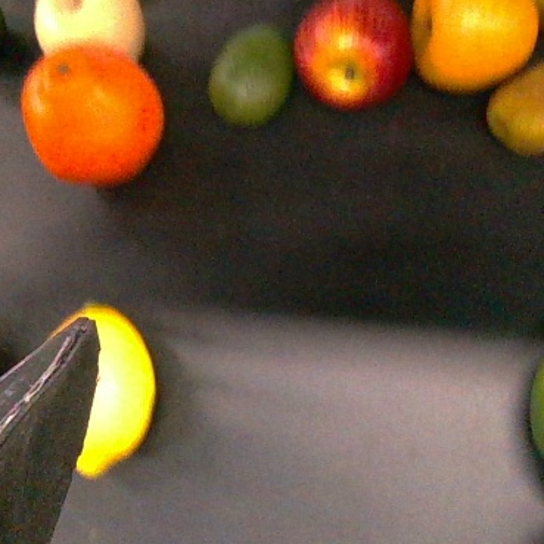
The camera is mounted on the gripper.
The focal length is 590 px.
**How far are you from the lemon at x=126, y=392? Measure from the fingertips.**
24.8 centimetres

